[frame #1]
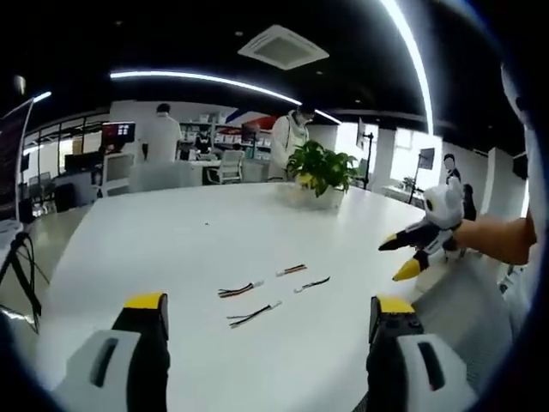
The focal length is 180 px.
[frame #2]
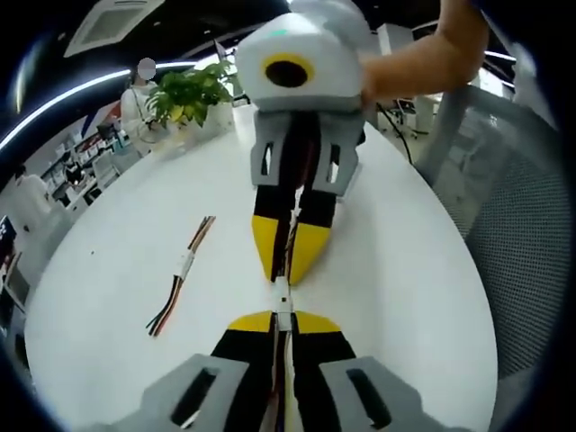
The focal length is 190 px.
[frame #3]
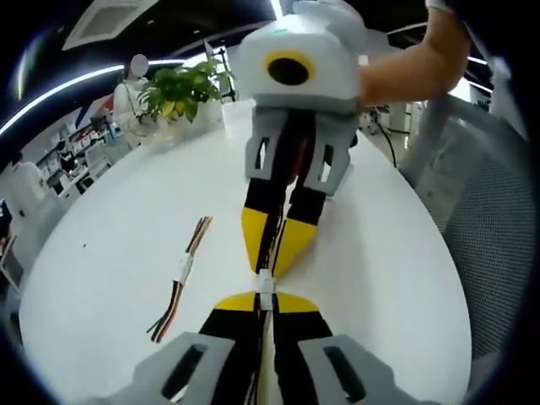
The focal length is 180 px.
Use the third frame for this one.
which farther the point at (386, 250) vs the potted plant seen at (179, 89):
The potted plant seen at (179, 89)
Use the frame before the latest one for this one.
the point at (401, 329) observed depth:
0.1 m
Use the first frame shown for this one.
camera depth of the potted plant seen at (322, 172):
0.8 m
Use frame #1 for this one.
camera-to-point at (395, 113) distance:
3.7 m
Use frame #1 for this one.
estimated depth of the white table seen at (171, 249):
0.4 m
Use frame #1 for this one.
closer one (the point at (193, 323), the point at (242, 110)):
The point at (193, 323)
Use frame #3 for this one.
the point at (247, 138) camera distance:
0.4 m
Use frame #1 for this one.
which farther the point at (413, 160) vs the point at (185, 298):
The point at (413, 160)
